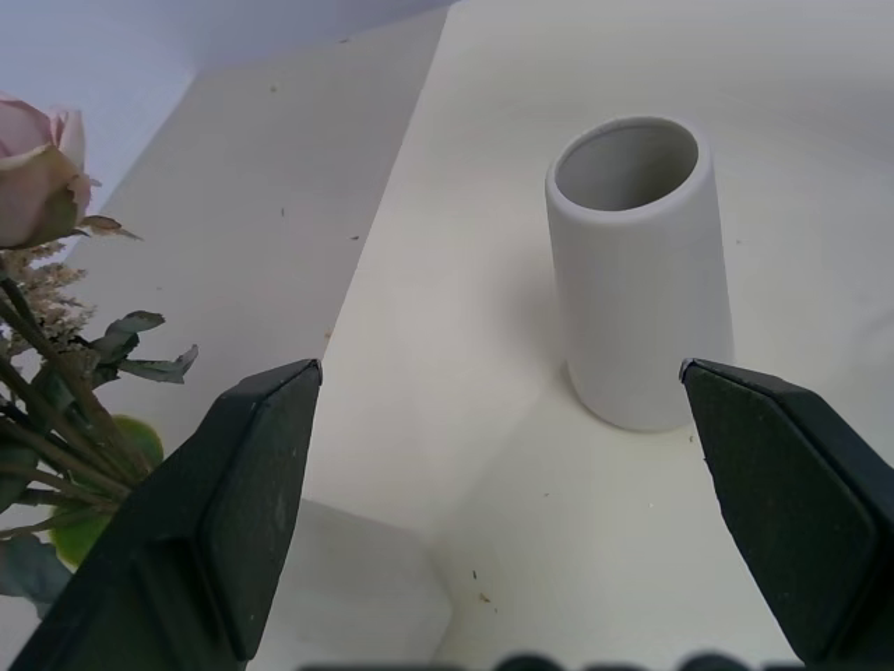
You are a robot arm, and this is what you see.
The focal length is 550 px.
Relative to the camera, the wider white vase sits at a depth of 190mm.
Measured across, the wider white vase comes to 65mm.
